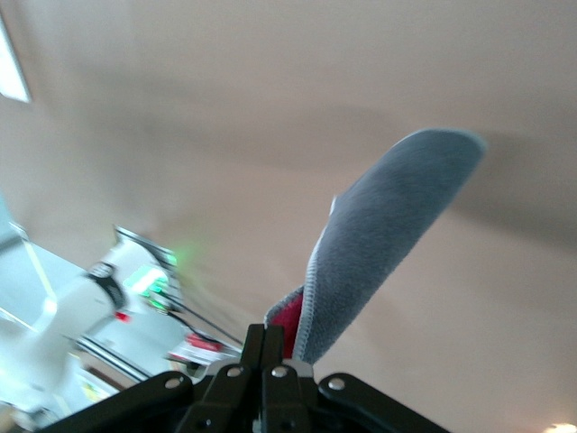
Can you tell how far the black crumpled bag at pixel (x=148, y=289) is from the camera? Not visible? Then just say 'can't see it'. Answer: can't see it
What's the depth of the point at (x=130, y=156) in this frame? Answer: Around 0.753 meters.
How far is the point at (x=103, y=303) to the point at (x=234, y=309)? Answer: Around 0.291 meters.
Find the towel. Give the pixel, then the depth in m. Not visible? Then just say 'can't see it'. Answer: (x=389, y=231), 0.200 meters
